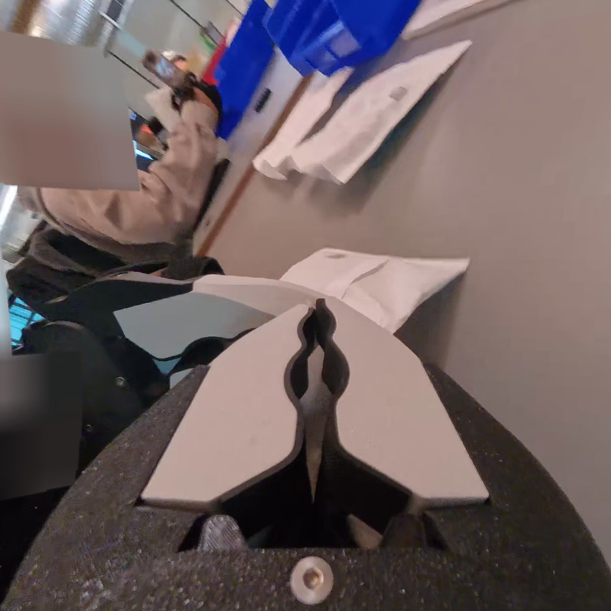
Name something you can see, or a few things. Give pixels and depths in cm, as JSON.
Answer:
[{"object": "white paper bag", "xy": [381, 281], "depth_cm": 15.4}]

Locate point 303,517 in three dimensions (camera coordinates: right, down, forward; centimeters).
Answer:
(-0.1, 9.7, 15.7)

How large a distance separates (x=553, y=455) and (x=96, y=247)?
107.2cm

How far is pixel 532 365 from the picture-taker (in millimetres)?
118

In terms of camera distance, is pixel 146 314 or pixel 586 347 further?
pixel 146 314

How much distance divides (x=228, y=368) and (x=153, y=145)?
2.848 metres

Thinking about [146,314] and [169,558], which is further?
[146,314]

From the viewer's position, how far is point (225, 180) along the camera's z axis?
0.831m

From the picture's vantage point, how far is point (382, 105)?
0.886 feet

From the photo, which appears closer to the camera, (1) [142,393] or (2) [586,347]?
(2) [586,347]

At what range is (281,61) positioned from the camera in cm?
99.9

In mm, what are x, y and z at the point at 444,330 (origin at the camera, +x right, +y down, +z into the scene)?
(61, 12, 155)

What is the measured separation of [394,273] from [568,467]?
0.092m

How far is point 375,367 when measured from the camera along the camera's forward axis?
92 millimetres

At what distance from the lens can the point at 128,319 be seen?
16.0cm

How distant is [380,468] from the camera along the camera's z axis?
0.065 m

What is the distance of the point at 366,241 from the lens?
0.804 feet

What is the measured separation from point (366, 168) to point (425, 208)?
105 mm
